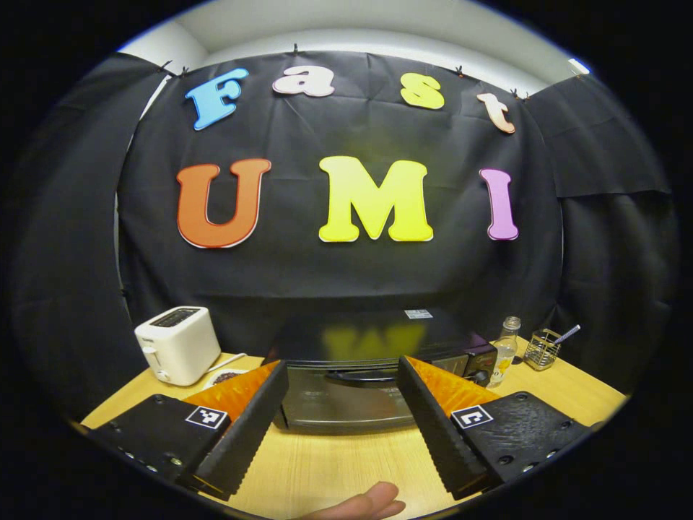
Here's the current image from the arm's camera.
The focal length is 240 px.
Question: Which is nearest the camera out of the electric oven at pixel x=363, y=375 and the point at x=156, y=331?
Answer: The electric oven at pixel x=363, y=375.

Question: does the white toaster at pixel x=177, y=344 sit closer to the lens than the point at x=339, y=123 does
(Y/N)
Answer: Y.

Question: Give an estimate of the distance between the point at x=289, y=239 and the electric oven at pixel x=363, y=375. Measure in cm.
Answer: 44.3 centimetres.

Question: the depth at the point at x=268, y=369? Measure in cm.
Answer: 12.6 centimetres.

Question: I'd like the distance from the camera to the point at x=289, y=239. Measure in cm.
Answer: 57.6 centimetres.

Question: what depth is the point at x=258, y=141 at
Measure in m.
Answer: 0.569 metres.

